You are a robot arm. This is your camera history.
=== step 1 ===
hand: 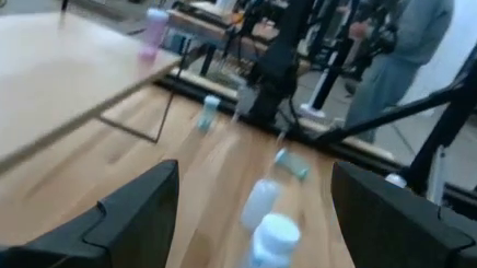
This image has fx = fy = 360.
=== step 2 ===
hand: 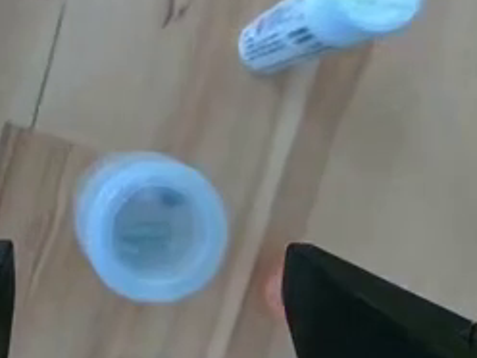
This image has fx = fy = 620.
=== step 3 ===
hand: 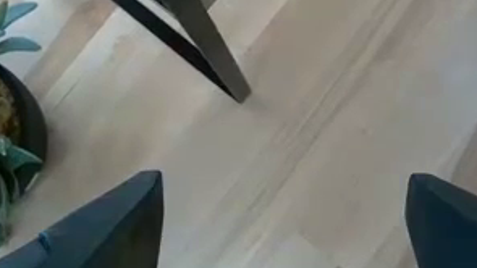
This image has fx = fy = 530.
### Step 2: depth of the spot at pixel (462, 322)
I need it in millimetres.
84 mm.

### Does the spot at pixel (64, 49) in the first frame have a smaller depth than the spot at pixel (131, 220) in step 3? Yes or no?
No.

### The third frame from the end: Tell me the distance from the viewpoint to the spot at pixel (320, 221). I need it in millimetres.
540 mm.

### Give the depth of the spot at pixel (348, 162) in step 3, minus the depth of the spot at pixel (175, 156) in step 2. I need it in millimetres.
115 mm.

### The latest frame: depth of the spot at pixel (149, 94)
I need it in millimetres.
337 mm.

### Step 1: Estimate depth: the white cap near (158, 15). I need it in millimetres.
433 mm.

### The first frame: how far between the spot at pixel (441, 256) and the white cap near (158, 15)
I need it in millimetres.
429 mm.

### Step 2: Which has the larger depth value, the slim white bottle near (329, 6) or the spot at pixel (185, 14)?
The spot at pixel (185, 14).

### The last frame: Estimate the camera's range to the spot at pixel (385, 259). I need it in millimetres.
304 mm.

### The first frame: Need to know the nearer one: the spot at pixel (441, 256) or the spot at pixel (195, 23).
The spot at pixel (441, 256).

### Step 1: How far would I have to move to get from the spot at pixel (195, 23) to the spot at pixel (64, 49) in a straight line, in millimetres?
1455 mm.

